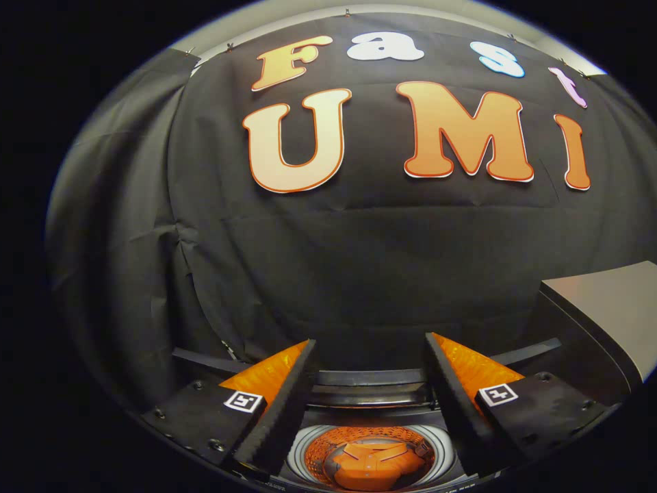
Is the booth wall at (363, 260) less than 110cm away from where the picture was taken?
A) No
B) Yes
B

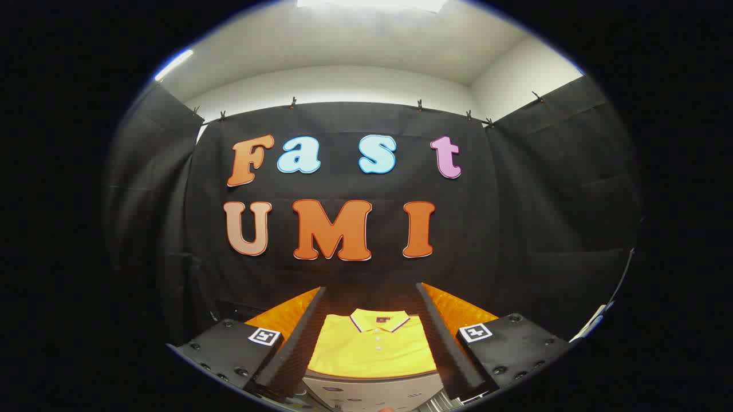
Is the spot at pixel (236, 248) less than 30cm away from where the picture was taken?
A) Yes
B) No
B

